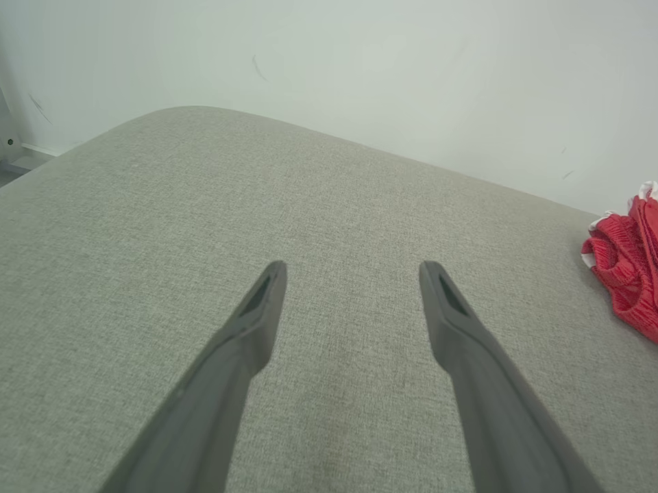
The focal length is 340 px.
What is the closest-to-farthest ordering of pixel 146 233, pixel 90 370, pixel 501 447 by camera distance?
pixel 501 447
pixel 90 370
pixel 146 233

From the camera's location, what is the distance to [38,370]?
0.520 feet

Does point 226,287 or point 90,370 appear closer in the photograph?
point 90,370

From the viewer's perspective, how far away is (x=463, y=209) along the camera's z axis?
12.73 inches

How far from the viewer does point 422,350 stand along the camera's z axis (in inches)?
7.56

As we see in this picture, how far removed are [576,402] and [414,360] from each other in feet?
0.324

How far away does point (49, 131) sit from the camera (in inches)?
27.31

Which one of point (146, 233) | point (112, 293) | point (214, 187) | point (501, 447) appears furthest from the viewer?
point (214, 187)

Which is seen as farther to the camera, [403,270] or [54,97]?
[54,97]

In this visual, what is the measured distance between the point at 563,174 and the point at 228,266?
593 millimetres

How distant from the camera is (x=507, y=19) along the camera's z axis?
1.442ft

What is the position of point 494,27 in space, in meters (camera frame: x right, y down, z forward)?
(0.236, -0.314, 0.448)

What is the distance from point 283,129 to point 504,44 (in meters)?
0.348

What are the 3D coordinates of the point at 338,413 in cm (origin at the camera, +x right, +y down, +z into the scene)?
(0.5, 8.1, 16.4)

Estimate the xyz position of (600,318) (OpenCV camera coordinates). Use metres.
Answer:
(0.204, 0.054, 0.235)

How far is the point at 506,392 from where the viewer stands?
5.9cm

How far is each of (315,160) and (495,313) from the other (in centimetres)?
22.3

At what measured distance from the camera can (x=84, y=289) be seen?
0.633 ft

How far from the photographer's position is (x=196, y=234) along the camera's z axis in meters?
0.234

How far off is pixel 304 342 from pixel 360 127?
468 mm

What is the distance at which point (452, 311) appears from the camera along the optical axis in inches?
3.10

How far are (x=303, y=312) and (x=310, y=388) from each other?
44mm
